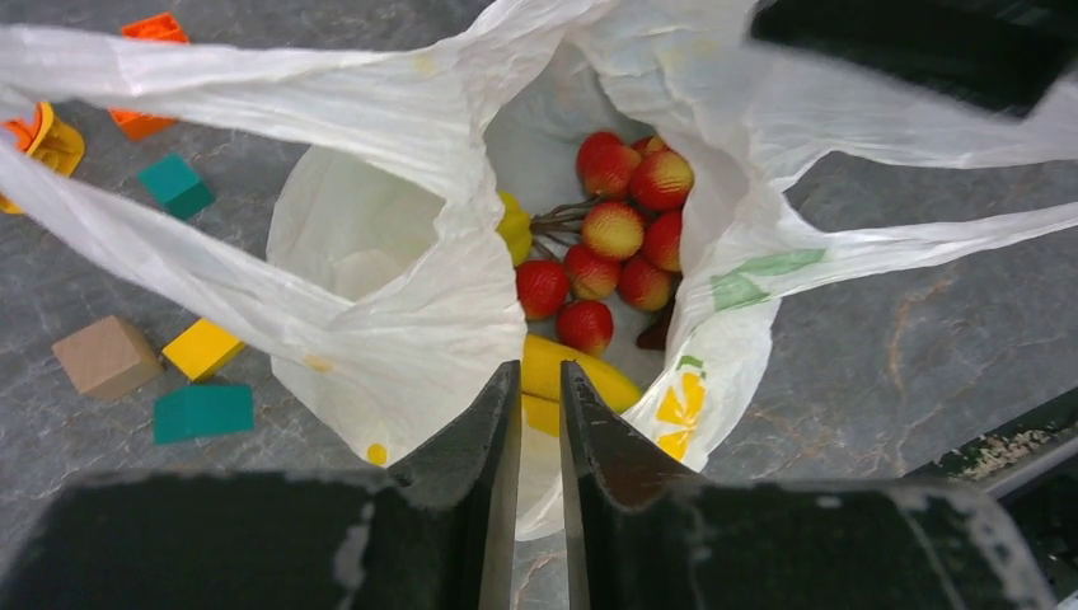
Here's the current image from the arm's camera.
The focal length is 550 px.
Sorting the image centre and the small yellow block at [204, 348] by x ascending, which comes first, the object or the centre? the object
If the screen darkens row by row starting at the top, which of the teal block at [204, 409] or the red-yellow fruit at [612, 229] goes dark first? the red-yellow fruit
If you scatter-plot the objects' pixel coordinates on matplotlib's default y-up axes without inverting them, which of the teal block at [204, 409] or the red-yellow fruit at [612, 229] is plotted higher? the teal block
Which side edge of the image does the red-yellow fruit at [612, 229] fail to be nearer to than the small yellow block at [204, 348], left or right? left
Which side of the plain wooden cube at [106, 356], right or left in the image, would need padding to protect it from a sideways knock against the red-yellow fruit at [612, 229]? right
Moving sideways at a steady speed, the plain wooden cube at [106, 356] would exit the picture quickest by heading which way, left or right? left
